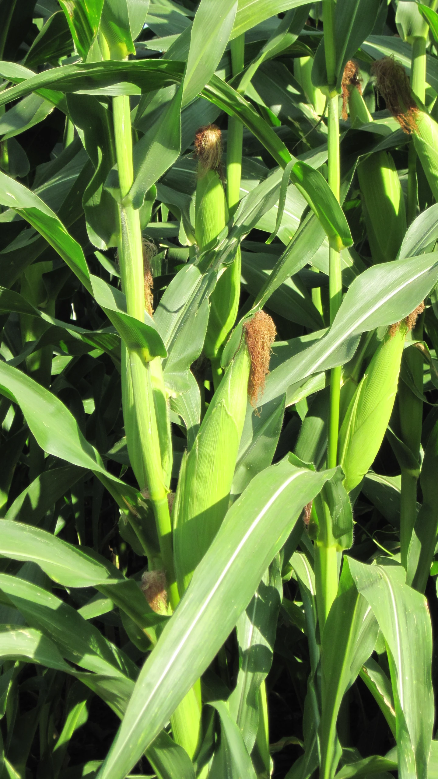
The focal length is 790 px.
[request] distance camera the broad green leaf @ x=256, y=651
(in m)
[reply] 0.819 m
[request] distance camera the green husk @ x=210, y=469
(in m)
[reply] 0.682 m
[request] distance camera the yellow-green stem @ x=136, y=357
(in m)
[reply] 0.712 m
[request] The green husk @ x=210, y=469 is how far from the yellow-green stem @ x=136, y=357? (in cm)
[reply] 12.2 cm
